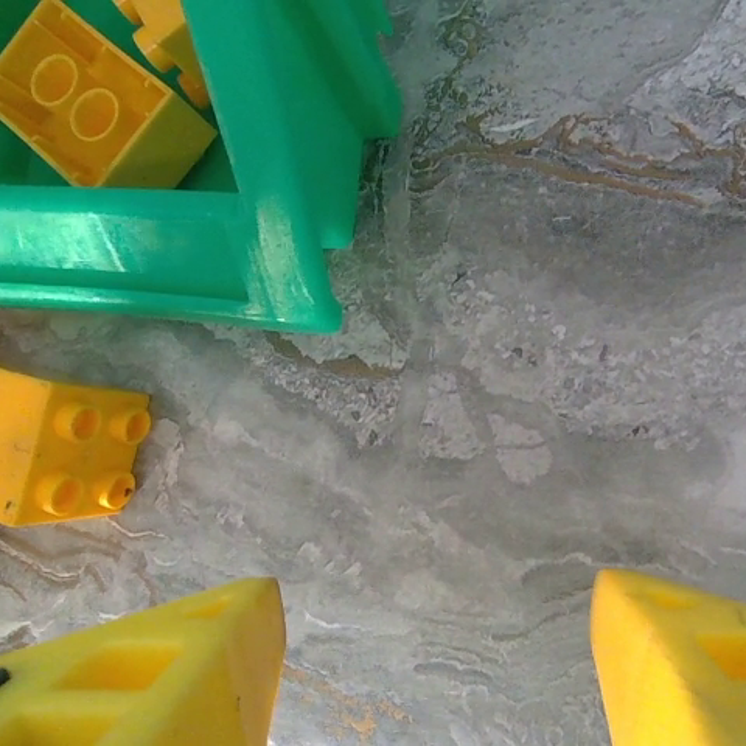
<question>If horizontal pixel positions are counted from the image's right edge, is the yellow lego seen at (75,97)'s value smaller or larger than the gripper's?</question>
<answer>larger</answer>
<question>Looking at a transparency of this image from the side where it reads correctly, is the green container seen at (227,247) to the right or left?</question>
<answer>left</answer>
<question>Which side should I shove the green container seen at (227,247) from, right or left, so it slides out of the frame across the more distant side edge?</question>
<answer>left</answer>
